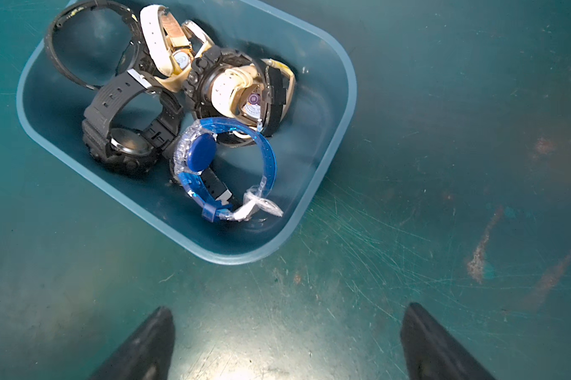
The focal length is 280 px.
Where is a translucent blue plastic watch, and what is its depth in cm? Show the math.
Position in the image: (195, 151)
Endpoints: (220, 117), (231, 220)
Apparent size = √((231 - 220)² + (220 - 117)²) = 104 px
Real size ≈ 7.1 cm
Depth = focal length × real size / apparent size = 280 × 7.1 / 104 = 19.1 cm
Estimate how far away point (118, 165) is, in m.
0.217
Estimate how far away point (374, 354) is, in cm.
21.3
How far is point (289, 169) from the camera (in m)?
0.248
